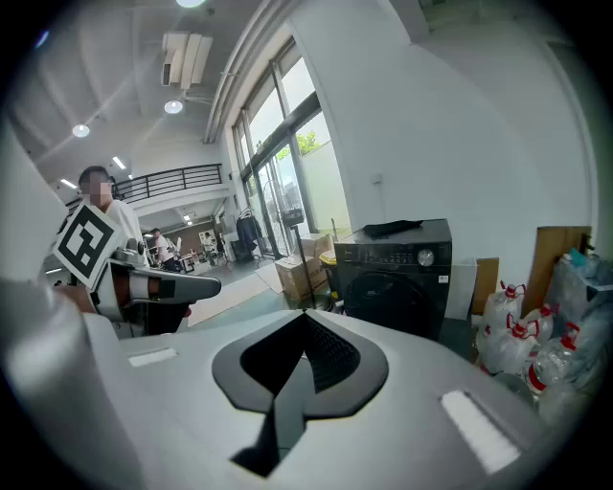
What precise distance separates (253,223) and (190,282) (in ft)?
11.659

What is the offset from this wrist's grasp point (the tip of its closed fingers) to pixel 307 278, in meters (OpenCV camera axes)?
(0.017, 0.342, 1.361)

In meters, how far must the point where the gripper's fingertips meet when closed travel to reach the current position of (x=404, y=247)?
0.579

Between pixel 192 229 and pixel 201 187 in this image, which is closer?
pixel 201 187

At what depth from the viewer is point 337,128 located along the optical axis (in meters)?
1.278

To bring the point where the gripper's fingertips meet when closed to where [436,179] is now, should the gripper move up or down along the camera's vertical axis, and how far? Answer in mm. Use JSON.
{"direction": "up", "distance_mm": 516}

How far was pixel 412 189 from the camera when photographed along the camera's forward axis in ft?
3.223

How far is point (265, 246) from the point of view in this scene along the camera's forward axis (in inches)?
156.66

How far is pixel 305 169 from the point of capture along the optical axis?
2.196 m

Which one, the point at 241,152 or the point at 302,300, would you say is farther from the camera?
the point at 241,152

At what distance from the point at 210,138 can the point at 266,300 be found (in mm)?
5806

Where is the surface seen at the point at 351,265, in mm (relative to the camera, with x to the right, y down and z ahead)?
(238, 134, 760)

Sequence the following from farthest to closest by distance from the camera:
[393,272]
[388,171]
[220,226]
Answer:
[220,226] → [388,171] → [393,272]

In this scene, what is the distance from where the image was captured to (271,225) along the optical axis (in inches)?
135.45

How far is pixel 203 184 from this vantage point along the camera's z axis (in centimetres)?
414.5

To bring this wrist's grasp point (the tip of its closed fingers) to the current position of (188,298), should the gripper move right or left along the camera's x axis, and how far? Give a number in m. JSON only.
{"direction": "left", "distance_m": 0.113}

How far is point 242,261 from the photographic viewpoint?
411.7cm

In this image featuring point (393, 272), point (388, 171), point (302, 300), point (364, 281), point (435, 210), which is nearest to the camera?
point (393, 272)

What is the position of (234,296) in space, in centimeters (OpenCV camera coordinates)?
(-117.6, 89.7, 211.5)

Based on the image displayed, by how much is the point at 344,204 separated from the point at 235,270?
10.160 ft

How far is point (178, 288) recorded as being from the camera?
0.111m

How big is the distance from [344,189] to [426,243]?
1.140 m

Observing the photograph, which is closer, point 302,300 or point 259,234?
point 302,300

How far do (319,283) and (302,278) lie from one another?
1.002 ft

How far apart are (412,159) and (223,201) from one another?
18.105 feet

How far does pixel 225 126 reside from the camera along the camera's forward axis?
3510 millimetres

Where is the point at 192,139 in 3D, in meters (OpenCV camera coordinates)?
(-4.086, -3.650, 3.742)
